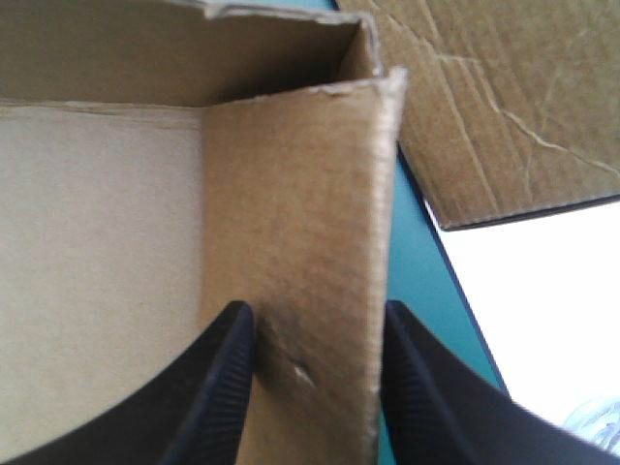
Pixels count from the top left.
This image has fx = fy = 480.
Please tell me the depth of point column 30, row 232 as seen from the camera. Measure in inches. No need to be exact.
Roughly 7 inches.

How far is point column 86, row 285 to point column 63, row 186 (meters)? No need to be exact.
Roughly 0.04 meters.

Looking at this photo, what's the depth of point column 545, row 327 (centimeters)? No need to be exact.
Roughly 21 centimeters.

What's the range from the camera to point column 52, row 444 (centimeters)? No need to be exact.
Roughly 6 centimeters.

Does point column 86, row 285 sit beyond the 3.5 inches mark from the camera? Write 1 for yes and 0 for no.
1

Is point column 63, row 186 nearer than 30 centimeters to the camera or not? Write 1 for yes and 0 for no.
1

